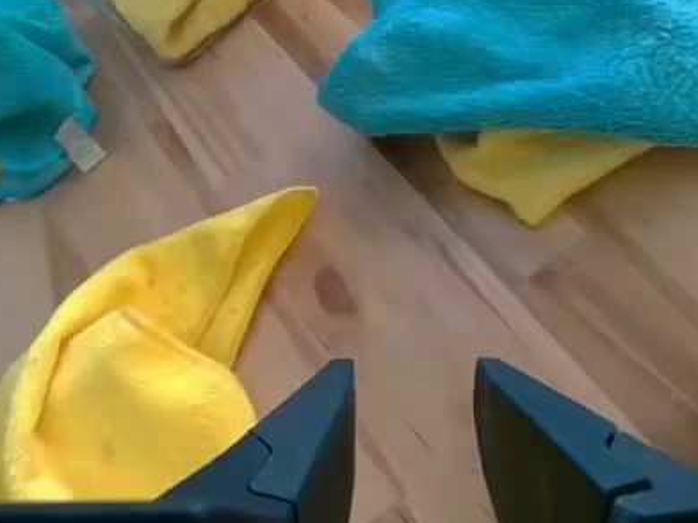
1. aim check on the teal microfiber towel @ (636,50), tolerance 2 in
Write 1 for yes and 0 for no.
0
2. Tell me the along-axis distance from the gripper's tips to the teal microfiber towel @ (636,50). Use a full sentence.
The forward offset of the teal microfiber towel @ (636,50) from the gripper's fingertips along the approach axis is 150 mm.
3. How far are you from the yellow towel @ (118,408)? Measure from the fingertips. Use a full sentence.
The gap between the jaw tips and the yellow towel @ (118,408) is about 196 mm.
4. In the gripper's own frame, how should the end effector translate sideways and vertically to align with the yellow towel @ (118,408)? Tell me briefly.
It's 123 mm left and 87 mm down.
